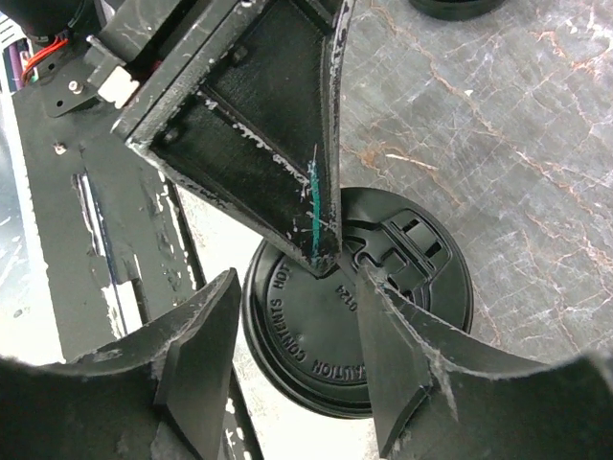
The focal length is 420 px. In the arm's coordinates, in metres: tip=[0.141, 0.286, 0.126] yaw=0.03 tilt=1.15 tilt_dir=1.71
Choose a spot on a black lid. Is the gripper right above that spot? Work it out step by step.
Black lid: pixel (302, 333)
Where the gripper would land: (303, 281)
Error right in the image ≈ -0.002 m
Error up in the image ≈ -0.019 m
Image right, in the arm's axes = (cos(yaw), sin(yaw)) = (cos(0.03), sin(0.03)) = (1.000, 0.030)
Image up, in the arm's axes = (-sin(yaw), cos(yaw)) = (-0.030, 1.000)
Move = error right × image right + error up × image up = -0.002 × (1.000, 0.030) + (-0.019) × (-0.030, 1.000) = (-0.001, -0.019) m
Goal = tip + move = (0.141, 0.286) + (-0.001, -0.019) = (0.140, 0.267) m
Distance to move = √((-0.001)² + (-0.019)²) = 0.019 m
Lined up (within 0.02 m)? 0.019 < 0.02, so yes
